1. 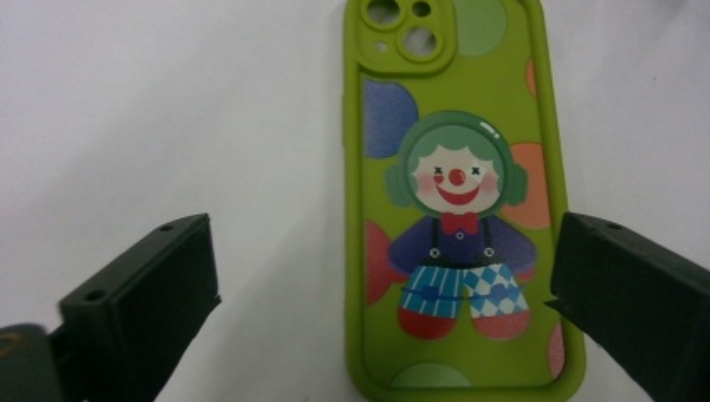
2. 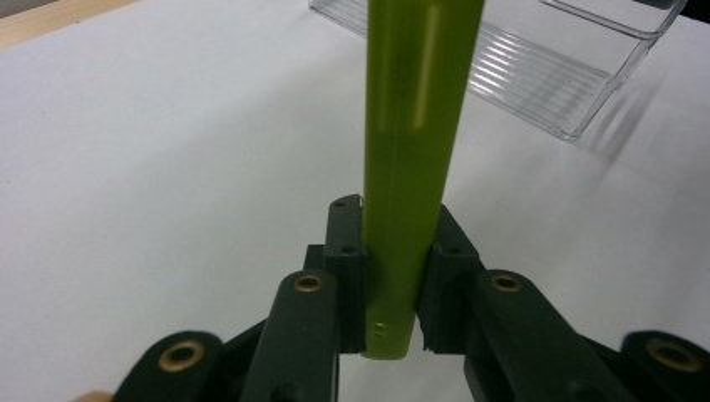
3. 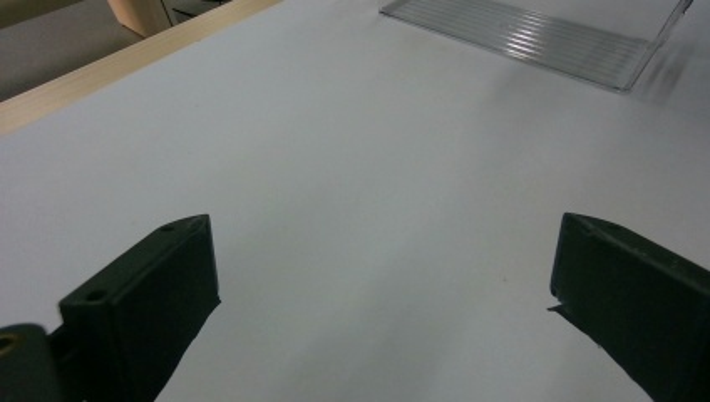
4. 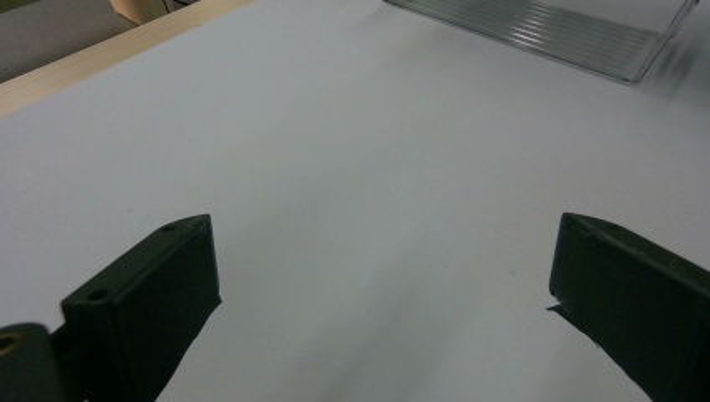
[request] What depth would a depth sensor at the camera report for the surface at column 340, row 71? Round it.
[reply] about 31 centimeters
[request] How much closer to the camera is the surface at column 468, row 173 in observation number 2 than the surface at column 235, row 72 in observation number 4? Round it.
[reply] 8 centimeters
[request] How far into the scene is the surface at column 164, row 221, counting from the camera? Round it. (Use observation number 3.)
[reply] about 22 centimeters
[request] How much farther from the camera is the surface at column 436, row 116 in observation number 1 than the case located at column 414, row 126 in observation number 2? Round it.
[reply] 7 centimeters
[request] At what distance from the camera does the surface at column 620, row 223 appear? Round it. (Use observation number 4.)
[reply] about 21 centimeters
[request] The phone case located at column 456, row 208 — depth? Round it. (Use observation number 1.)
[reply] about 12 centimeters
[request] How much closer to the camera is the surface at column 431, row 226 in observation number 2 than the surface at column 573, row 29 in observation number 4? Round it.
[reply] 26 centimeters
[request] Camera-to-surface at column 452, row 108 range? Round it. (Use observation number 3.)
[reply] about 29 centimeters
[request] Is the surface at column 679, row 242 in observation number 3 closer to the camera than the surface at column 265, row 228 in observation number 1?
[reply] no
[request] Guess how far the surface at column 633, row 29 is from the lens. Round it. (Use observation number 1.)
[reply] about 15 centimeters
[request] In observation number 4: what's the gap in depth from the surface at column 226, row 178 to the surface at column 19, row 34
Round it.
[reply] about 136 centimeters
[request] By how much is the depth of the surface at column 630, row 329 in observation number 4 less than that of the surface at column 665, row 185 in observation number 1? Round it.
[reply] 7 centimeters
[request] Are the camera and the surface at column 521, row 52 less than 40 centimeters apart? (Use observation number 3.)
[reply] yes
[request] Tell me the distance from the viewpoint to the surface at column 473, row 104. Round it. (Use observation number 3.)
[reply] about 29 centimeters
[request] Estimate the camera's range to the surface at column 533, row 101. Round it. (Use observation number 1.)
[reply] about 13 centimeters
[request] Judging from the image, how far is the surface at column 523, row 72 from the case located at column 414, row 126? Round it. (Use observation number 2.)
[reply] about 27 centimeters
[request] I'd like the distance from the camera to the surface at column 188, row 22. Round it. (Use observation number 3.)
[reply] about 44 centimeters
